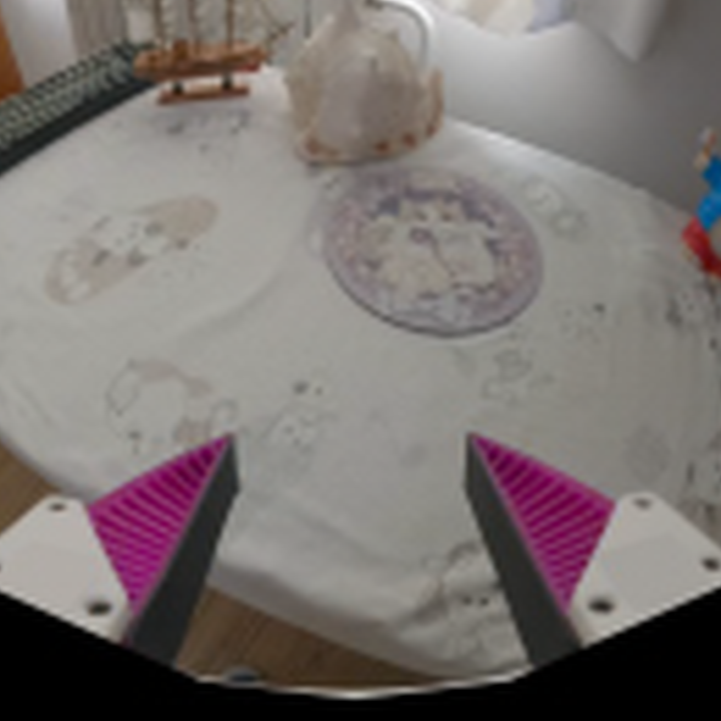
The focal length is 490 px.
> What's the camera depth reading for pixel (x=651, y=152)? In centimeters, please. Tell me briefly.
The camera's distance to pixel (x=651, y=152) comes out to 70.4 cm.
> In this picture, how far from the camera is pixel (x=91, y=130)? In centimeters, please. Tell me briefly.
The range from the camera to pixel (x=91, y=130) is 52.9 cm.
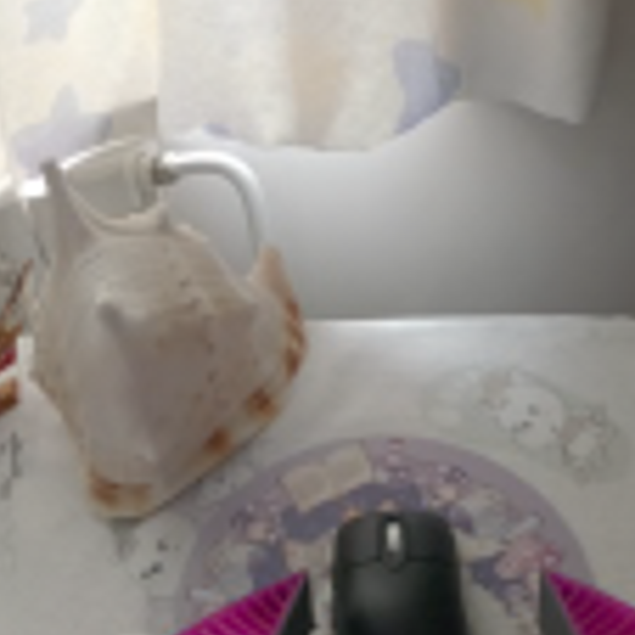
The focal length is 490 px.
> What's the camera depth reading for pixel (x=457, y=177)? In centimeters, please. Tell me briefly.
The camera's distance to pixel (x=457, y=177) comes out to 56.0 cm.
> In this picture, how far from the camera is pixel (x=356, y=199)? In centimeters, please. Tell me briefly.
The range from the camera to pixel (x=356, y=199) is 60.0 cm.
